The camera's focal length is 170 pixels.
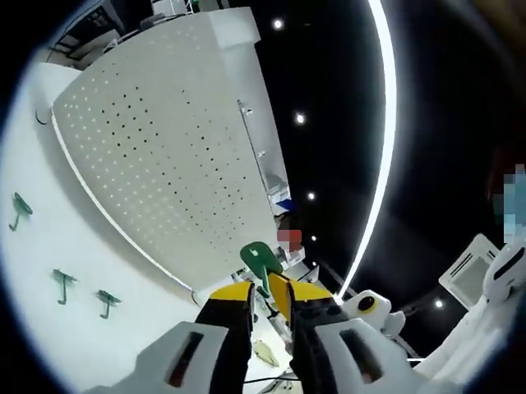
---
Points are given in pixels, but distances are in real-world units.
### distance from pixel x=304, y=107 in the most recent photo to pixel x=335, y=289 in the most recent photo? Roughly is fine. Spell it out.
Five hundred fifty-four centimetres

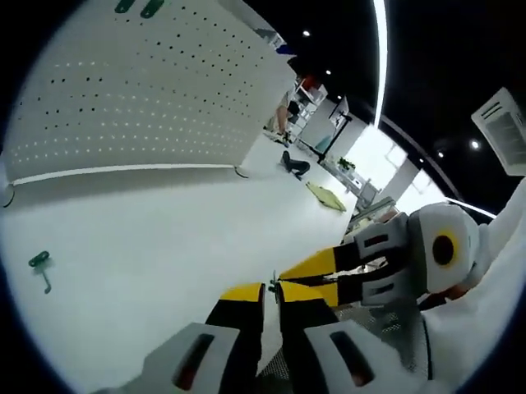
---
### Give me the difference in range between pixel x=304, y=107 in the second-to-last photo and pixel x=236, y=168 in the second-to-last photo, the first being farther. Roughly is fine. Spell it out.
Two hundred eighteen centimetres

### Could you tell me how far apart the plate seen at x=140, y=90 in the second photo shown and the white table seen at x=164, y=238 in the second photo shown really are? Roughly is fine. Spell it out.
Twenty-six centimetres

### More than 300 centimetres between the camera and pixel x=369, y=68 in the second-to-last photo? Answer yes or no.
No

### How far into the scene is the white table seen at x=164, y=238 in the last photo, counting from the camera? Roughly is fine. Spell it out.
Twenty-three centimetres

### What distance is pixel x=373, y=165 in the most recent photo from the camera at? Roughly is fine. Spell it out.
Four hundred sixty-one centimetres

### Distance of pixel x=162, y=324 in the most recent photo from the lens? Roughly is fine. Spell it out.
Fourteen centimetres

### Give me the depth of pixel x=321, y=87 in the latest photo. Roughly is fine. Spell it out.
Four hundred one centimetres

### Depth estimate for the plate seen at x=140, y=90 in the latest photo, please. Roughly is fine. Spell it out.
Nineteen centimetres

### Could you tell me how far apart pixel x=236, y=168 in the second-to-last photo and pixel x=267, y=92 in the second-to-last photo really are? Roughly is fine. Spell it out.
Two hundred eighty-eight centimetres

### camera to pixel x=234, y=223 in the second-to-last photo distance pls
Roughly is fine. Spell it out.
Forty-six centimetres

